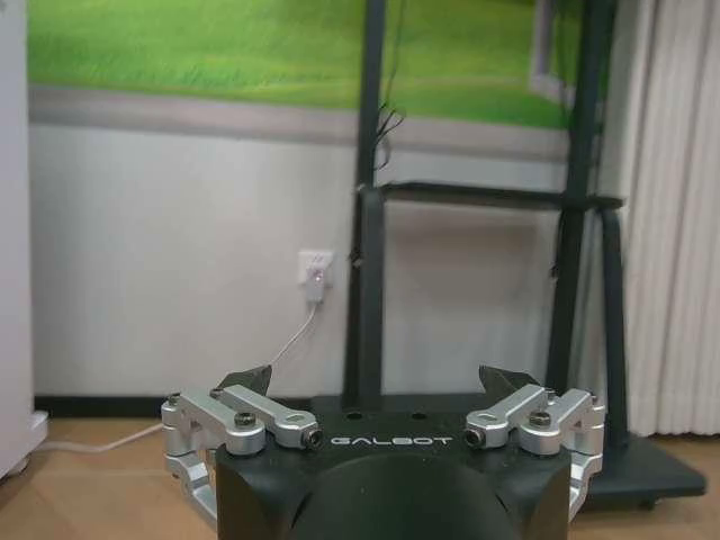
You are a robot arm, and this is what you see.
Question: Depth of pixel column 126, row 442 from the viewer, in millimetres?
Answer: About 962 millimetres.

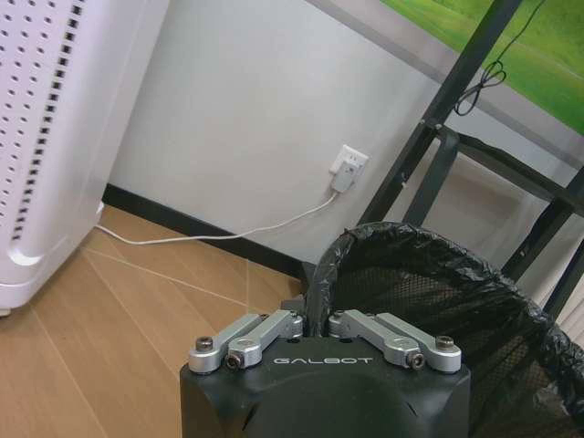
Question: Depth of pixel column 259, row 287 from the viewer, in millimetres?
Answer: About 997 millimetres.

